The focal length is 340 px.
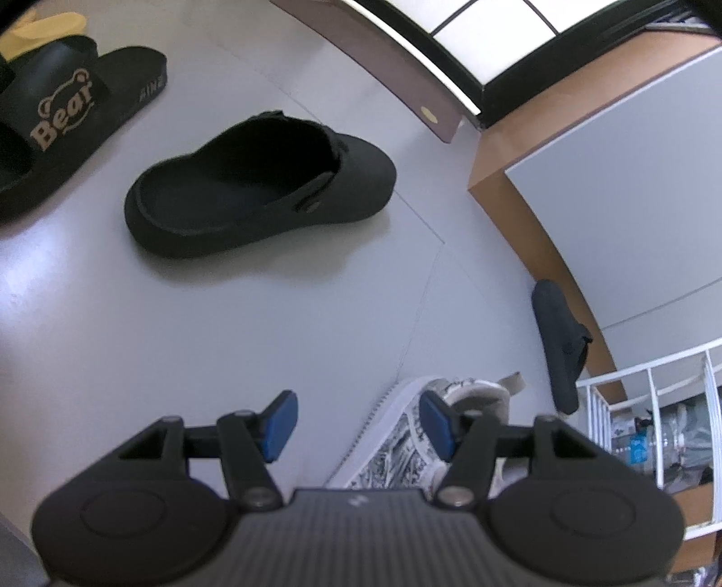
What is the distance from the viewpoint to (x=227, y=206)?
23.3 cm

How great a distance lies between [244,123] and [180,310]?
15.1cm

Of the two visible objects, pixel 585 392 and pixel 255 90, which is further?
pixel 585 392

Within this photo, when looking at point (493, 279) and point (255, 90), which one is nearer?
point (255, 90)

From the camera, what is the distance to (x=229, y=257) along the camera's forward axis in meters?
0.237

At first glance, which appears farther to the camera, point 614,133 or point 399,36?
point 399,36

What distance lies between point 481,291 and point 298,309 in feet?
0.956

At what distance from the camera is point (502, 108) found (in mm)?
757

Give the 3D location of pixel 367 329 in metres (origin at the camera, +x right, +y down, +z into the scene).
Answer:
(0.006, 0.011, 0.294)

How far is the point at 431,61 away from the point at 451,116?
264 millimetres

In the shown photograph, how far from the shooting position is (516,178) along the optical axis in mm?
494

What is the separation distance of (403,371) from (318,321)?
95mm

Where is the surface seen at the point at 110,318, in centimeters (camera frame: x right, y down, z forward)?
(-16.2, 0.1, 17.0)

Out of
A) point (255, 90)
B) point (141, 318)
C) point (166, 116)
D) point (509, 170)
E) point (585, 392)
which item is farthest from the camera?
point (585, 392)

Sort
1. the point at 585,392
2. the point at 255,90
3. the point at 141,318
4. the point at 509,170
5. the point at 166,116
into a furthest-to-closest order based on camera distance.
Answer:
1. the point at 585,392
2. the point at 509,170
3. the point at 255,90
4. the point at 166,116
5. the point at 141,318

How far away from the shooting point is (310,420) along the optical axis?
0.776 feet

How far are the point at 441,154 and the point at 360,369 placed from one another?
0.451 metres

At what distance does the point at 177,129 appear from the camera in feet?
0.759

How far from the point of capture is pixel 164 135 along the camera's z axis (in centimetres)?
22.3

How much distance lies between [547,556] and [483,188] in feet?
1.985

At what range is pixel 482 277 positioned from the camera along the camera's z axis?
0.464 metres

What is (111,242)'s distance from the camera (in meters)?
0.182

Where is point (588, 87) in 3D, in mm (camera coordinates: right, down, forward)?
(460, -466, 432)
